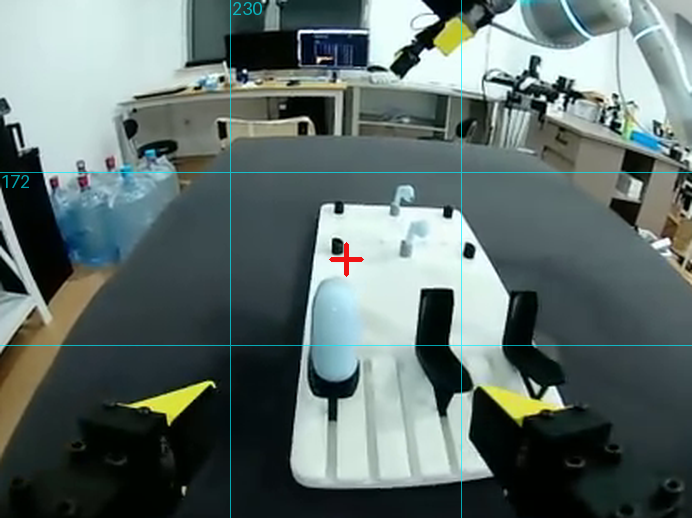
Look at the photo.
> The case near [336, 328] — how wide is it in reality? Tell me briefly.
My estimate is 2.3 cm.
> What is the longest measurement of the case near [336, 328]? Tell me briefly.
I'd say 5.1 cm.
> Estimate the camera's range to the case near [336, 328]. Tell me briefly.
I'd estimate 16.3 cm.
